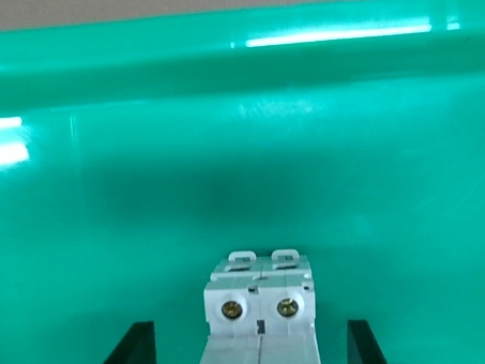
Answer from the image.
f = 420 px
Measured sideways from the fingers, the position of the breaker at (257, 353) is 0.4cm to the right.
